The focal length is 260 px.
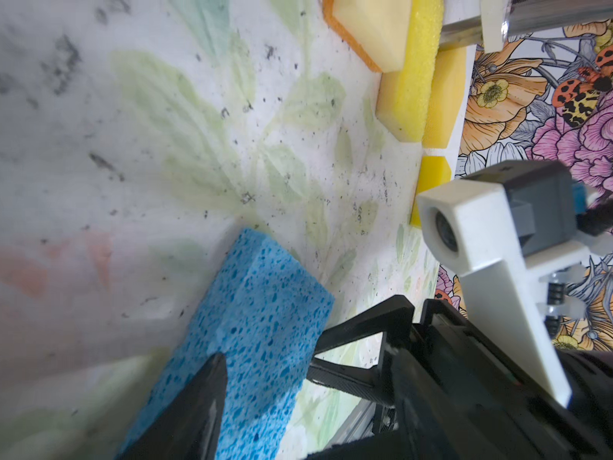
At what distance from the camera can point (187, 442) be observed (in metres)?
0.070

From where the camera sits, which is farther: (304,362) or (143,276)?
(304,362)

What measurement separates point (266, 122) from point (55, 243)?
0.080 m

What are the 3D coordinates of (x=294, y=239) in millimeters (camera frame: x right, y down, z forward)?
(-7, 4, 142)

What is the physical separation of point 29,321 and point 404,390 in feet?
0.350

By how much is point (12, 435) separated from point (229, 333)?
54 mm

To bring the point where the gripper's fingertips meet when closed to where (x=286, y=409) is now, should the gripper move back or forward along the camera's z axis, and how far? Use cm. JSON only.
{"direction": "forward", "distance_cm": 3.5}

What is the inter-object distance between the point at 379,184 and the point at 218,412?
0.189 metres

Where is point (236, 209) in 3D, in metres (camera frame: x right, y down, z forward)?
(-0.029, -0.008, 0.107)

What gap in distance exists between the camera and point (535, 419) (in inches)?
3.55

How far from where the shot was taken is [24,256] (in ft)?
0.203

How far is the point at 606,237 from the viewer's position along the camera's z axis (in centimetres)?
10.4

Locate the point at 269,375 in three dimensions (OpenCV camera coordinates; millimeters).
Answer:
(-16, 60, 117)

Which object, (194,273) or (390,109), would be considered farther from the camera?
(390,109)

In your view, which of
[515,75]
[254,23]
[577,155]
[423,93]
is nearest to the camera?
[254,23]

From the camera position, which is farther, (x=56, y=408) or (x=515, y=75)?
(x=515, y=75)

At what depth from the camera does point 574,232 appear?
96 mm

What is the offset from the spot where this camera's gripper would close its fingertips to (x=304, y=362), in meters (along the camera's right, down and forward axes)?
(-0.002, 0.017, 0.042)

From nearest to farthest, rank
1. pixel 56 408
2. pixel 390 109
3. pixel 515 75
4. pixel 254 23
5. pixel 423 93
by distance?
pixel 56 408 → pixel 254 23 → pixel 390 109 → pixel 423 93 → pixel 515 75

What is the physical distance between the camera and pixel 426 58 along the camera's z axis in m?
0.210

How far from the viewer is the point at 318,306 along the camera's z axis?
0.142 m

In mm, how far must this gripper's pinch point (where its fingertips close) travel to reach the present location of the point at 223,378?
31

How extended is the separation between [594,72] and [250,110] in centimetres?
74.4

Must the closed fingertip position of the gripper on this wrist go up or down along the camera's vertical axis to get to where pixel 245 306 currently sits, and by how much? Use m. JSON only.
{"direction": "up", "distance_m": 0.021}

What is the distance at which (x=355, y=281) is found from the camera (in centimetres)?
21.7

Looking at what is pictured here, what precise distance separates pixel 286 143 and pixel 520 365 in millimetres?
139

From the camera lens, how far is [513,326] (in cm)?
10.6
